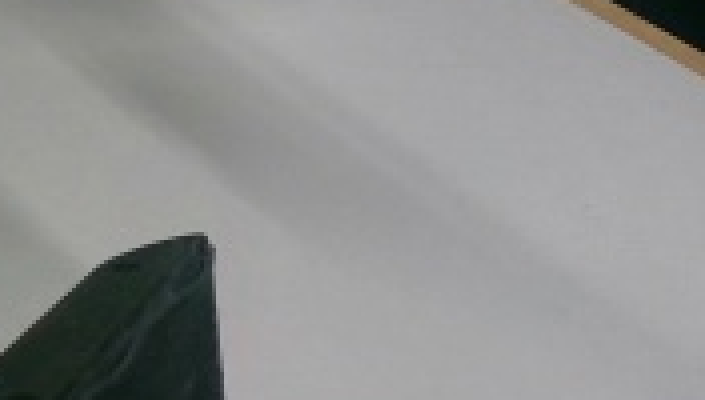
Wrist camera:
- What distance separates the surface at <562, 34> from the camera? In centimeters, please.
- 47.6 cm.
- Is the distance from the camera to the surface at <418, 86> greater than the distance to the surface at <42, 362>? Yes or no?
- Yes.
- When you look at this picture and think about how far things are from the camera, which would you say is nearer, the surface at <190, 182> or the surface at <578, 146>?
- The surface at <190, 182>.
- distance camera the surface at <286, 158>
In centimeters, please.
- 31.2 cm.
- what depth is the surface at <234, 334> at
In centimeters, please.
- 23.7 cm.
- Estimate the real-world distance between the surface at <418, 86> and the surface at <190, 182>. In centimeters, please.
- 13.1 cm.
